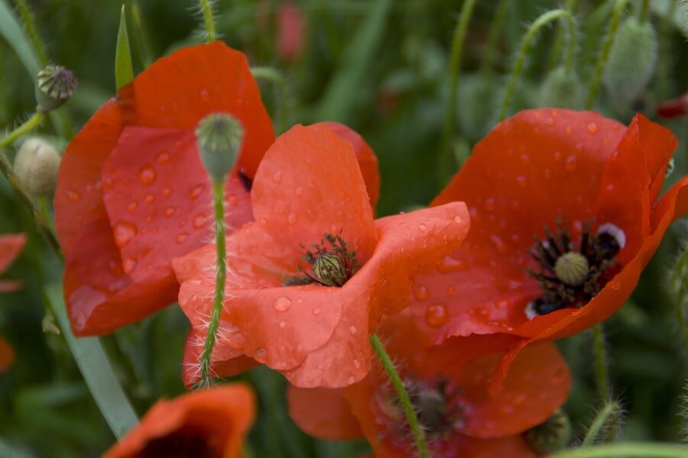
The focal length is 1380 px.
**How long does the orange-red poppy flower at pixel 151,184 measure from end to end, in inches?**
2.8 inches

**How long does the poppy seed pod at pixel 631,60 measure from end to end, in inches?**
0.8 inches

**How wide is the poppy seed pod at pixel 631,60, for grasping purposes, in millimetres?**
12 millimetres

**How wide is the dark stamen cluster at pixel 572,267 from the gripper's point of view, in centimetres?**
1.9 centimetres

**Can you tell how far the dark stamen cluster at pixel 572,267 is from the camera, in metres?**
0.314 metres

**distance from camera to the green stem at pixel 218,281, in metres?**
0.249 metres

